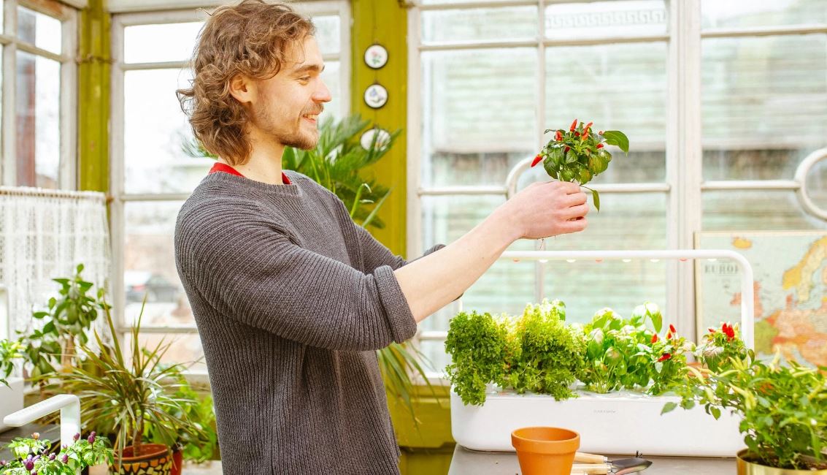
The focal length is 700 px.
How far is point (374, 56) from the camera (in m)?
3.14
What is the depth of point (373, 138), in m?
3.09
